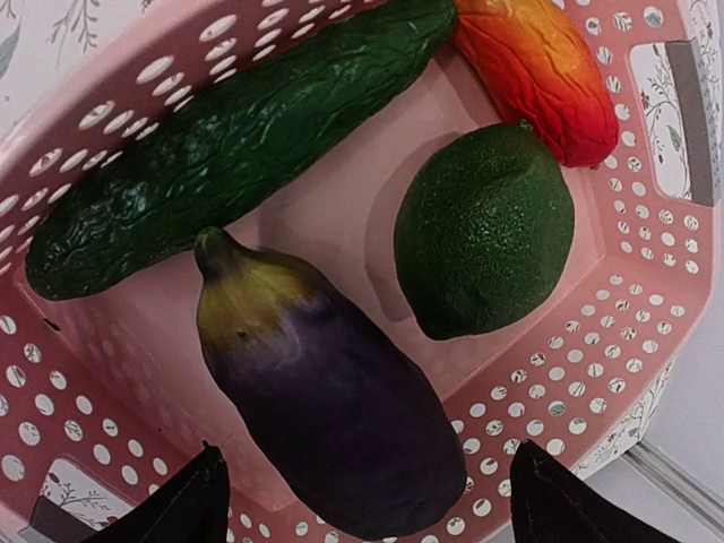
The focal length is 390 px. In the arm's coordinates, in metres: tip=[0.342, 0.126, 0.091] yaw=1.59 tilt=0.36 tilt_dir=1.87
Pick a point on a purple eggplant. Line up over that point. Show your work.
Purple eggplant: pixel (347, 419)
Going straight down, the gripper lands at: (347, 425)
Error right in the picture ≈ 0.000 m
Error up in the picture ≈ 0.002 m
Picture right, in the arm's axes = (cos(yaw), sin(yaw)) = (cos(1.59), sin(1.59)) = (-0.019, 1.000)
Picture up, in the arm's axes = (-sin(yaw), cos(yaw)) = (-1.000, -0.019)
Move = error right × picture right + error up × picture up = 0.000 × (-0.019, 1.000) + 0.002 × (-1.000, -0.019) = (-0.002, 0.000) m
Target = tip + move = (0.342, 0.126) + (-0.002, 0.000) = (0.340, 0.126) m
Distance to move = √((-0.002)² + 0.000²) = 0.002 m
Lined up before moving (within 0.02 m)? 0.002 < 0.02, so yes
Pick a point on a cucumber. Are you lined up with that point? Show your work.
Cucumber: pixel (260, 127)
Going straight down, the gripper lands at: (347, 425)
Error right in the picture ≈ -0.013 m
Error up in the picture ≈ 0.085 m
Picture right, in the arm's axes = (cos(yaw), sin(yaw)) = (cos(1.59), sin(1.59)) = (-0.019, 1.000)
Picture up, in the arm's axes = (-sin(yaw), cos(yaw)) = (-1.000, -0.019)
Move = error right × picture right + error up × picture up = -0.013 × (-0.019, 1.000) + 0.085 × (-1.000, -0.019) = (-0.085, -0.015) m
Target = tip + move = (0.342, 0.126) + (-0.085, -0.015) = (0.257, 0.111) m
Distance to move = √((-0.085)² + (-0.015)²) = 0.086 m
Lined up (within 0.02 m)? 0.086 ≥ 0.02, so no
